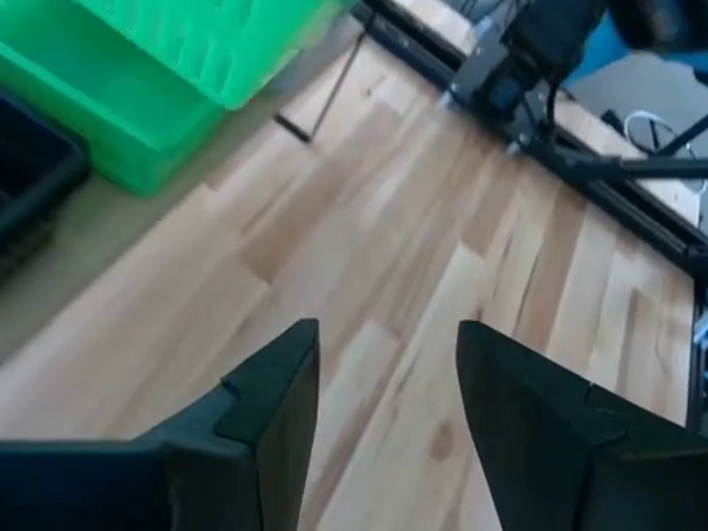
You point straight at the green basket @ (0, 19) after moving 8.1 in left and 3.4 in up.
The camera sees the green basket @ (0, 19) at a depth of 10.8 in.
